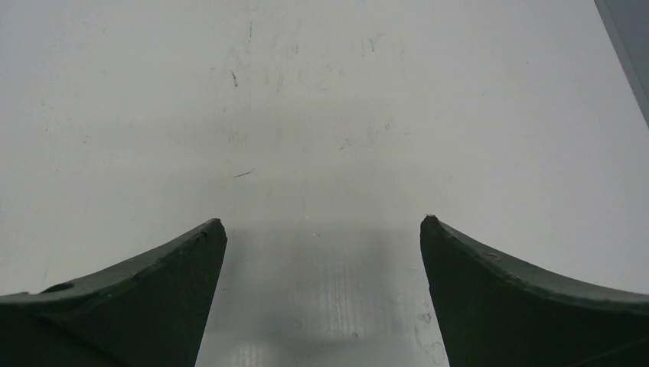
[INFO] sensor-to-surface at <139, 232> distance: 17.4 cm
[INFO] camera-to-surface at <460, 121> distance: 21.1 cm
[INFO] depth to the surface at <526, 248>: 18.7 cm
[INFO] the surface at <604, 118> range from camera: 22.1 cm
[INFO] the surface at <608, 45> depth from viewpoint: 24.3 cm
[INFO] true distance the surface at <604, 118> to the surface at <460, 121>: 10.3 cm
